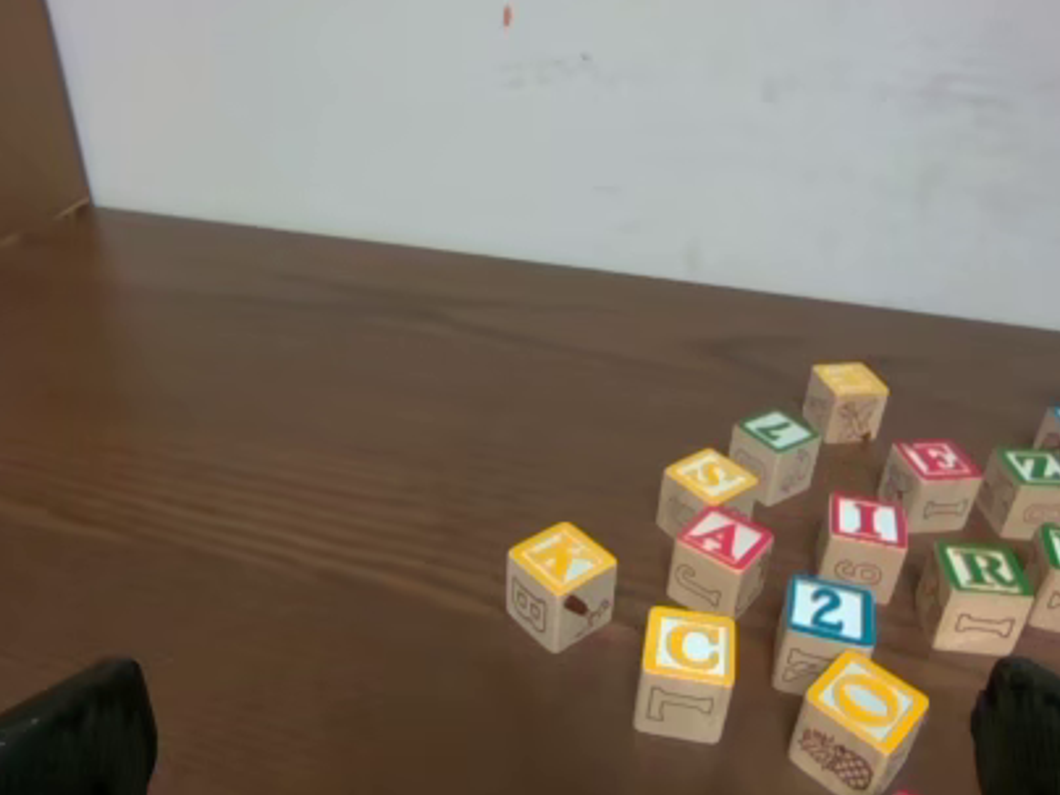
the cube located at [560, 565] camera range (cm): 30.9
the block located at [688, 678] grasp width (cm): 2.8
width of the cube located at [560, 565] (cm): 4.3
